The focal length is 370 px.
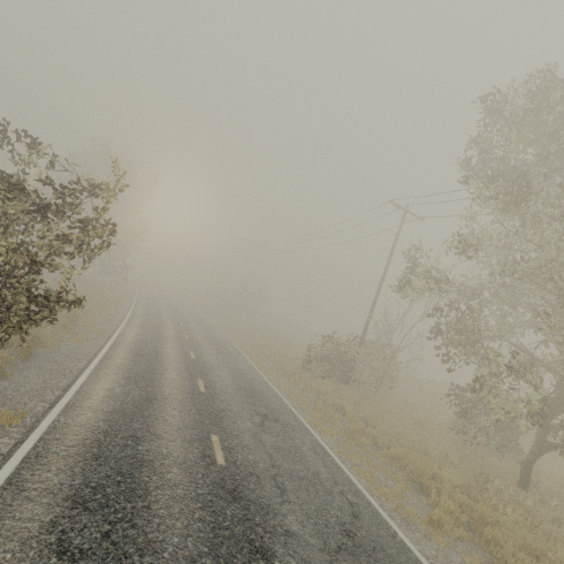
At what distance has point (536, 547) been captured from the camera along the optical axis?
8.67 metres

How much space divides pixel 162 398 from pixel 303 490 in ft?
17.0

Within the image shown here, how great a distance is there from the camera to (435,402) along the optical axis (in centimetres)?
2695

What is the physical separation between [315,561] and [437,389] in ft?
84.1

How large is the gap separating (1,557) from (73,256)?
16.5ft

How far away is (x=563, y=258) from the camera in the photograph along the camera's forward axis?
414 inches

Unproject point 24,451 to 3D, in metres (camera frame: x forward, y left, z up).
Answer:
(6.74, 4.56, -3.04)

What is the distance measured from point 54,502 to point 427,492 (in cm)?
920

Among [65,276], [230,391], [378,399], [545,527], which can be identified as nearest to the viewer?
[65,276]

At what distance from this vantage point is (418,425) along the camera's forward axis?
1697 cm

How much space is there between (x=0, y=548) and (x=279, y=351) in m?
22.7

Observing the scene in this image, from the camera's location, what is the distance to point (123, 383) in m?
11.5

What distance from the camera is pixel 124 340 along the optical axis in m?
17.7

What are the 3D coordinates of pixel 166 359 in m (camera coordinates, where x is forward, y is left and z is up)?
(15.84, 4.88, -3.34)

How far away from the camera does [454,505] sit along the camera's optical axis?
9071mm

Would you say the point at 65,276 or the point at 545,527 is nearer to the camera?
the point at 65,276

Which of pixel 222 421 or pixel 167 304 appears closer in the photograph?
pixel 222 421

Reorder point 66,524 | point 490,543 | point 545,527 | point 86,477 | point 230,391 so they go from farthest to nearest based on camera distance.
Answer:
point 230,391 > point 545,527 > point 490,543 > point 86,477 > point 66,524

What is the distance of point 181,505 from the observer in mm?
6174

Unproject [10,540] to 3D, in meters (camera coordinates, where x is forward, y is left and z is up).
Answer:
(4.72, 3.37, -3.24)
